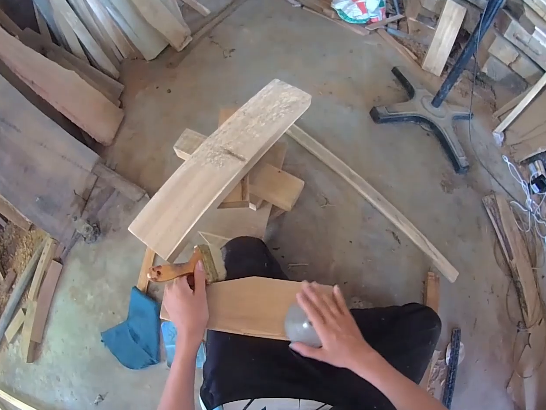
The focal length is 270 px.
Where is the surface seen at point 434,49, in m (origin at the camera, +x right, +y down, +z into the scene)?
(0.839, -0.853, 1.063)

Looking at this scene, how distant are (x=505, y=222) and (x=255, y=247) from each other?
992 millimetres

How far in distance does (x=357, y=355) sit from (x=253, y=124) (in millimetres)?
534

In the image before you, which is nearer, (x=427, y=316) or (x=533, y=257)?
(x=427, y=316)

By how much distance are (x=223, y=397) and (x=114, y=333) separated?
0.44 metres

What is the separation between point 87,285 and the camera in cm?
68.5

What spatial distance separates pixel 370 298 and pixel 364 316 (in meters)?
0.13

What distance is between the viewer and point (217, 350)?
450mm

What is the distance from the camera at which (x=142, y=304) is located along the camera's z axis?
674 mm

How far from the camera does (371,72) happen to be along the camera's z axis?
1.12m

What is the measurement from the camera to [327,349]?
0.41 metres

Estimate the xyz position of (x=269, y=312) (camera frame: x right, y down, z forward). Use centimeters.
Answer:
(-0.7, 19.5, 46.4)

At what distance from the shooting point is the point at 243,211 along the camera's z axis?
682mm

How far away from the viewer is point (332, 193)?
844 mm

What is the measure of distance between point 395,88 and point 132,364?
148.3cm

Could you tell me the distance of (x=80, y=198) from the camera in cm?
76.9

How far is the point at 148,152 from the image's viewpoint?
895mm

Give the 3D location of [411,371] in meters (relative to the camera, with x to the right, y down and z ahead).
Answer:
(0.303, 0.361, 0.448)

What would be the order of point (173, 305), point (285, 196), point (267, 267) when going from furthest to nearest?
1. point (285, 196)
2. point (267, 267)
3. point (173, 305)

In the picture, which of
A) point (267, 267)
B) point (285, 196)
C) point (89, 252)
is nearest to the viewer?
point (267, 267)

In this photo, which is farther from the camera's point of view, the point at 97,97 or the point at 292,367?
the point at 97,97

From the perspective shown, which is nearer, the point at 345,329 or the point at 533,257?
the point at 345,329

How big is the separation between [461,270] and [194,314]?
84.6cm
